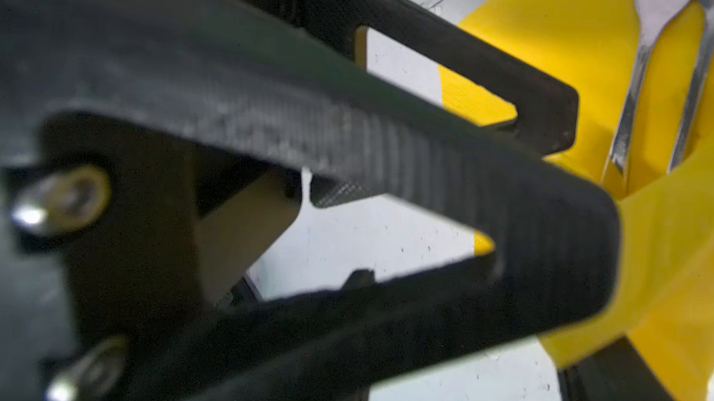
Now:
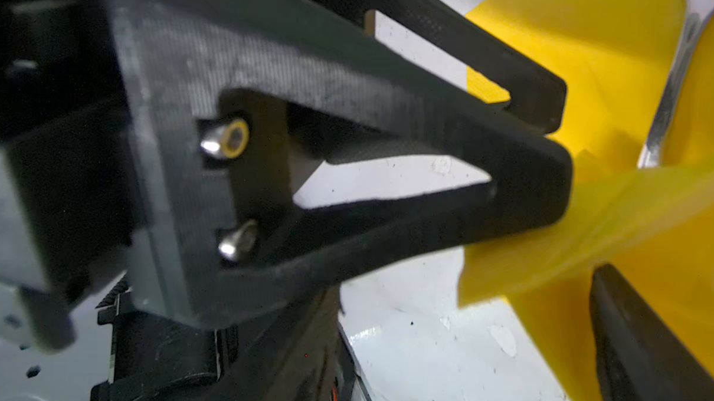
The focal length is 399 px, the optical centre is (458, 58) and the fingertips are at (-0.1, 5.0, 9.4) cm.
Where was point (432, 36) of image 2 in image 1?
[428, 50]
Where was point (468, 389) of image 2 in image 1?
out of view
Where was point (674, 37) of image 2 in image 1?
[631, 54]
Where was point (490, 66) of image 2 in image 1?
[492, 78]
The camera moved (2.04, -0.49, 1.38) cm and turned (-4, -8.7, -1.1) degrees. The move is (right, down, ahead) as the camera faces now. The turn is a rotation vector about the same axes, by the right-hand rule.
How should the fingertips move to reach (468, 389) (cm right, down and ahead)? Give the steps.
Match in image 1: out of view, so can't triangulate
Estimated depth ≈ 20.2 cm
Right of the camera ≈ 0.5 cm
Down from the camera ≈ 15.8 cm
Offset = (right, down, depth) − fingertips = (0.5, 15.8, 20.2) − (-0.1, 5.0, 9.4) = (0.6, 10.8, 10.8) cm
Between the fingers? no
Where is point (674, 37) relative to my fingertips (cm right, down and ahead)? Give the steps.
Match in image 1: (631, 54)
Lens distortion: small
With the camera's turn undone = (631, 54) rotated by (4, 8.7, 1.1) degrees = (710, 29)
Disparity in x = 710 − 674 = 36 px
Pixels from centre = 710 − 458 = 252 px
Depth = (focal length × move right − pixels from centre × move ahead) / disparity = (399 × 2.04 − 252 × 1.38) / 36 = (813.96 − 347.76) / 36 = 466.2 / 36 = 12.9 cm
Right of the camera = (x − centre x) × depth / focal length = (674 − 458) × 12.9 / 399 = 7.0 cm
Down from the camera = (y − centre y) × depth / focal length = (37 − 58) × 12.9 / 399 = -0.7 cm
Offset = (right, down, depth) − fingertips = (7.0, -0.7, 12.9) − (-0.1, 5.0, 9.4) = (7.1, -5.7, 3.5) cm
Between the fingers? no
